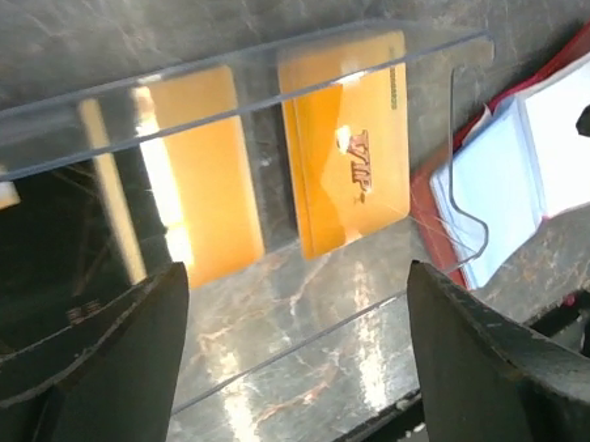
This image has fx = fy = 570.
Check the length of the gold card at [347, 119]. Answer: 0.086 meters.
Which is farther from the spot the photo was taken from, the black VIP card at [28, 254] or the gold card at [347, 119]? Answer: The gold card.
